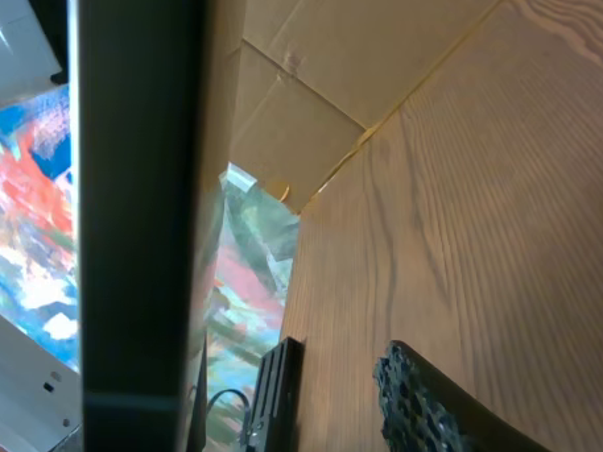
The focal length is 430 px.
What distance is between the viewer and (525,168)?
0.362 m

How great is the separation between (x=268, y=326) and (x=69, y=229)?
53.6cm

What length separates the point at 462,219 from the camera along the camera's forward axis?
0.395 meters

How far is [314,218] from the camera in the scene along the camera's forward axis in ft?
2.468

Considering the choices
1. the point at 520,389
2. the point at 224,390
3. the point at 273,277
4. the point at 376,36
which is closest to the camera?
the point at 520,389

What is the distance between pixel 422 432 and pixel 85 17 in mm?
83

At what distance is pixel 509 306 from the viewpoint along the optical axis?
29.6cm

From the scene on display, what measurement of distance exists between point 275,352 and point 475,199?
28.8 cm

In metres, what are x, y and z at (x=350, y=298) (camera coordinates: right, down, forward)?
(0.053, 0.081, 0.483)

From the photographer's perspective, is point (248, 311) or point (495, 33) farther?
point (248, 311)

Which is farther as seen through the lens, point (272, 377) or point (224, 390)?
point (224, 390)

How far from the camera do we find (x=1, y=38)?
158 millimetres

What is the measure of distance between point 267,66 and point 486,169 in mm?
425

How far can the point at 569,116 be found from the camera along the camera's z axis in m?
0.354

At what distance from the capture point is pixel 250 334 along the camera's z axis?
42.96 inches

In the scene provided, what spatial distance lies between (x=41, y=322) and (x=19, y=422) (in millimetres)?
1115

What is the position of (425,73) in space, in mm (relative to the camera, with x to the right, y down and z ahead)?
(188, -234, 672)

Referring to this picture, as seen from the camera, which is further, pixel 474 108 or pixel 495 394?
pixel 474 108

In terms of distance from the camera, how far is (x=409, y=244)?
0.443 meters

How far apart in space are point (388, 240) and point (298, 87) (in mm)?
351

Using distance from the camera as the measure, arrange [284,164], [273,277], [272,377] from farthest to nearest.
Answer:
1. [273,277]
2. [284,164]
3. [272,377]

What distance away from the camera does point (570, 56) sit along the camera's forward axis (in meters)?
0.397

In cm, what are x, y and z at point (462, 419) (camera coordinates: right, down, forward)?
(2.4, 2.9, 6.5)
